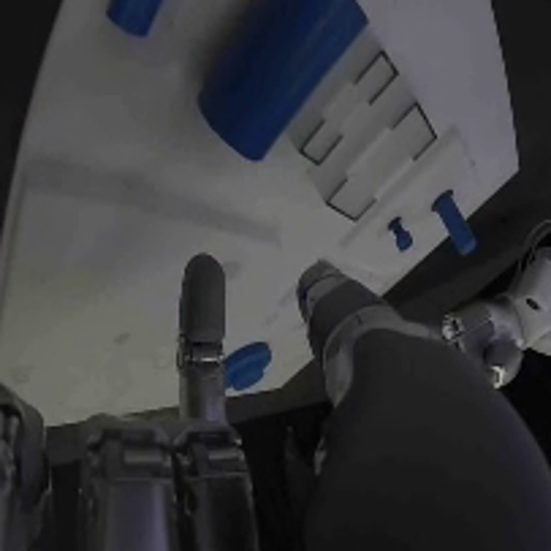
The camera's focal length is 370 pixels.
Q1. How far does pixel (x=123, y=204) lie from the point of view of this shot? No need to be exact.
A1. 0.15 m, roughly.

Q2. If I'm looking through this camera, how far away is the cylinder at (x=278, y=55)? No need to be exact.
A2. The depth is 0.12 m.

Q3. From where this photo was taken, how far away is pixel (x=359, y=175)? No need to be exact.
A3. I'd estimate 0.20 m.

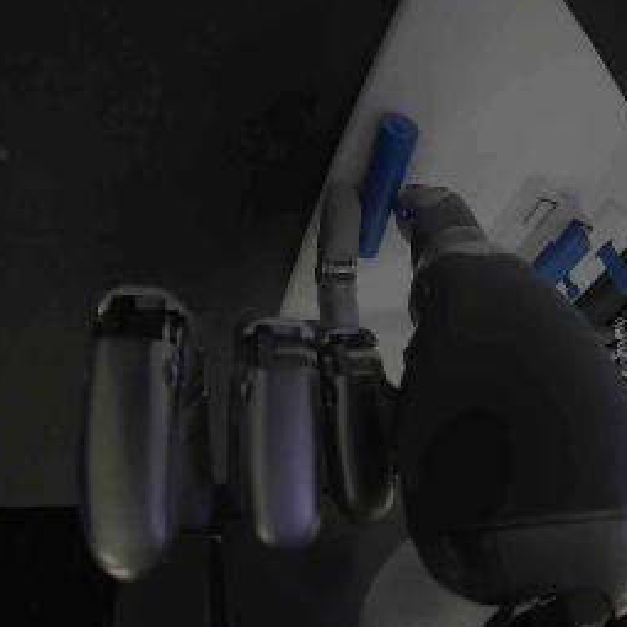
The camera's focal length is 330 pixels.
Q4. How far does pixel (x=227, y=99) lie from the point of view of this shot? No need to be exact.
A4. 0.10 m, roughly.

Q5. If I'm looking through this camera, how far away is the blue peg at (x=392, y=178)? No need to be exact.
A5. The depth is 0.11 m.

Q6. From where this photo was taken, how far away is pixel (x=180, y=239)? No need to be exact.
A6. I'd estimate 0.14 m.

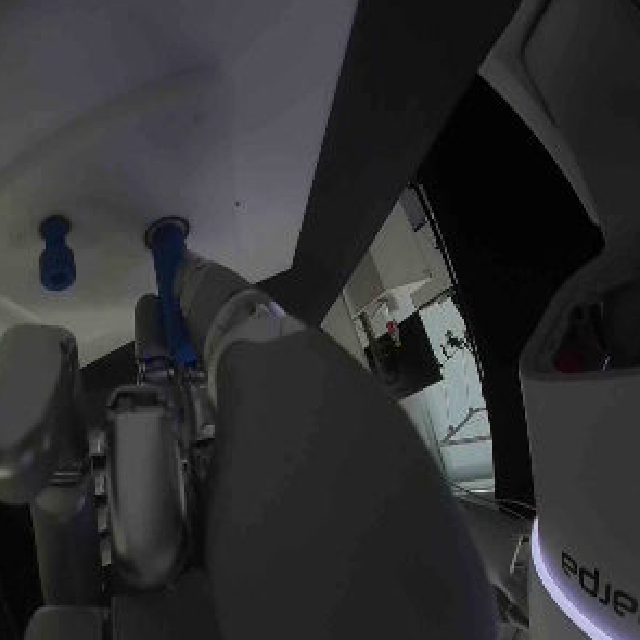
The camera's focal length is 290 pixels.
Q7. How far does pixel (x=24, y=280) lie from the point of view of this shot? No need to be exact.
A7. 0.08 m, roughly.

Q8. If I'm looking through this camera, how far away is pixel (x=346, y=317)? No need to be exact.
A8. The depth is 1.65 m.

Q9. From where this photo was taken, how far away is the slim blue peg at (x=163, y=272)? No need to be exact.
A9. I'd estimate 0.12 m.

